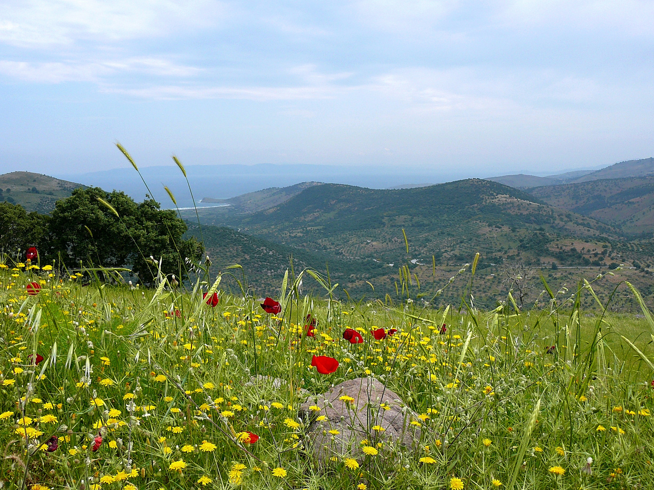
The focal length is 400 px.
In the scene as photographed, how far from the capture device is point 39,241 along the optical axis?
2914 cm

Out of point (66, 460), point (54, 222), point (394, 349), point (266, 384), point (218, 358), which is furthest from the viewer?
point (54, 222)

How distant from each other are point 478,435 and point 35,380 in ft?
9.72

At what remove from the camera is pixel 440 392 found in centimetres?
337

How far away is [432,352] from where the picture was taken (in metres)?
3.92

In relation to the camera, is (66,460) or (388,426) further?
(388,426)

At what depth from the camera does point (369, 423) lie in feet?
8.40

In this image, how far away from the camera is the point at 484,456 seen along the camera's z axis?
2.34 m

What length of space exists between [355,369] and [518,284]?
197cm

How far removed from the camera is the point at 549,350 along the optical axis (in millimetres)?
4589

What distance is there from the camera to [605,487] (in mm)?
2283

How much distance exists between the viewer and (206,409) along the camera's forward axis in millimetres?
2742

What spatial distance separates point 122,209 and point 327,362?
100 feet

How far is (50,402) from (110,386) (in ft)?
1.49

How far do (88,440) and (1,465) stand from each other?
480mm

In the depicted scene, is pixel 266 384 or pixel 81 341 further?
pixel 81 341

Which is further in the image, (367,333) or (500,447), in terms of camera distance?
(367,333)

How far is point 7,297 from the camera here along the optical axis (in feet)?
14.9

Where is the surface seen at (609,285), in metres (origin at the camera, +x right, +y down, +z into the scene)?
(54.29, 7.79, 77.63)

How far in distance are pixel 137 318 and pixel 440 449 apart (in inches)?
111

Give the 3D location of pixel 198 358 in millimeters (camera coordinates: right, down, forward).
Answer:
(-1078, 955, 3393)

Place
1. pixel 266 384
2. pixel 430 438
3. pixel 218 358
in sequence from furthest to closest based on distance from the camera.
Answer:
1. pixel 218 358
2. pixel 266 384
3. pixel 430 438

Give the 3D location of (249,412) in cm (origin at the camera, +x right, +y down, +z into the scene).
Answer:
(-53, 115, 277)
